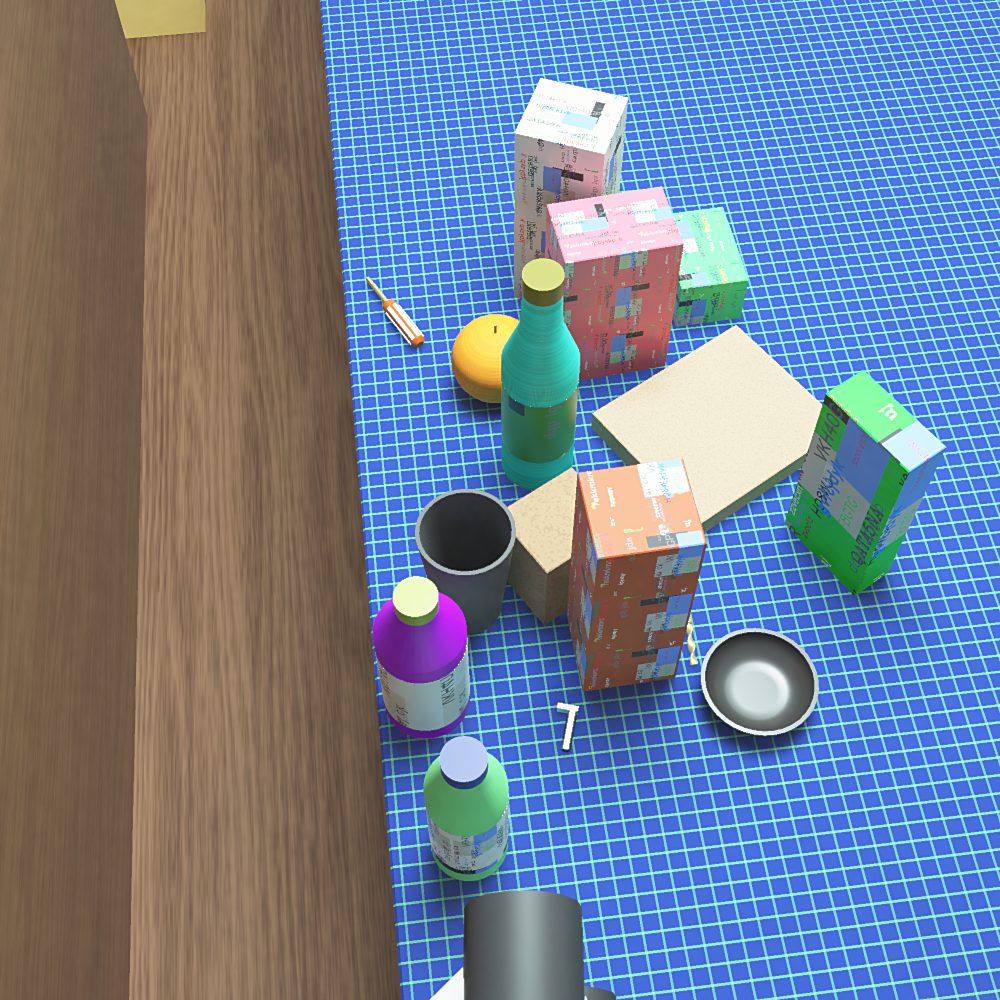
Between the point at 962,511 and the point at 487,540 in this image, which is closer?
the point at 487,540

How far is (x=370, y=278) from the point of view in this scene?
1264 mm

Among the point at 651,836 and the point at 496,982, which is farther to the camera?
the point at 651,836

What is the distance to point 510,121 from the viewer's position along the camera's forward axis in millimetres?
1385

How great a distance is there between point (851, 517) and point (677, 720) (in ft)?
0.656

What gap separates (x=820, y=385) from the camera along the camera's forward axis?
3.955 ft

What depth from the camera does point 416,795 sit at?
1.006 metres

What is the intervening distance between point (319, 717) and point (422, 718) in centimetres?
88.1

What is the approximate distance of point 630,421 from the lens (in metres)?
1.158

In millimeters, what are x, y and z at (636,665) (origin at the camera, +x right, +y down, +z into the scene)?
(101, 122, 1025)

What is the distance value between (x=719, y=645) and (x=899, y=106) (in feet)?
2.160

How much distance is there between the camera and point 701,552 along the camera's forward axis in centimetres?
89.6

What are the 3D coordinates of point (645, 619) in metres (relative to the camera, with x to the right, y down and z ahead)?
(0.101, 0.083, 0.964)

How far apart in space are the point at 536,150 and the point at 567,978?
2.302 feet

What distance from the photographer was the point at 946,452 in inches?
45.93

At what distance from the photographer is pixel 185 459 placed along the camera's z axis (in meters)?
2.075

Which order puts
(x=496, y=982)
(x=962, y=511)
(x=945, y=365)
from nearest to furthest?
(x=496, y=982)
(x=962, y=511)
(x=945, y=365)
